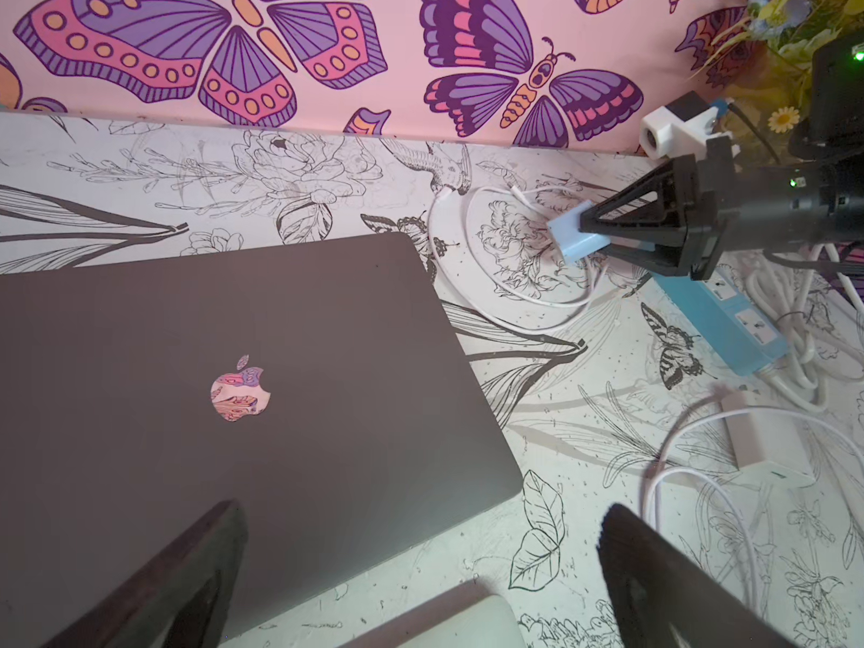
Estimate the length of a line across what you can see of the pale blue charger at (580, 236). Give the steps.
Actual span ≈ 4.1 cm
Opposite edges: (568, 211), (589, 253)
Span in the image = √((589 − 568)² + (253 − 211)²) = 47 px
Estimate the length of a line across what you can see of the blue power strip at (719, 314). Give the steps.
Actual span ≈ 5.8 cm
Opposite edges: (699, 333), (742, 294)
Span in the image = √((742 − 699)² + (333 − 294)²) = 58 px
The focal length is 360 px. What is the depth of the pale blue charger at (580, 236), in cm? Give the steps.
Distance from the camera = focal length × actual span / span in the image = 360 × 4.1 / 47 = 31.4 cm
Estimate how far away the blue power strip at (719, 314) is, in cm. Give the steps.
Distance from the camera = focal length × actual span / span in the image = 360 × 5.8 / 58 = 36.0 cm
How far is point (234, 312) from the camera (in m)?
0.24
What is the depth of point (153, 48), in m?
0.33
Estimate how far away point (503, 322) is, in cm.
31.2
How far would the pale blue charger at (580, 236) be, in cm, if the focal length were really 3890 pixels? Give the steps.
Distance from the camera = focal length × actual span / span in the image = 3890 × 4.1 / 47 = 339.3 cm
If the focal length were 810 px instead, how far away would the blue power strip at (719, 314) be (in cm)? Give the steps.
Distance from the camera = focal length × actual span / span in the image = 810 × 5.8 / 58 = 81.0 cm
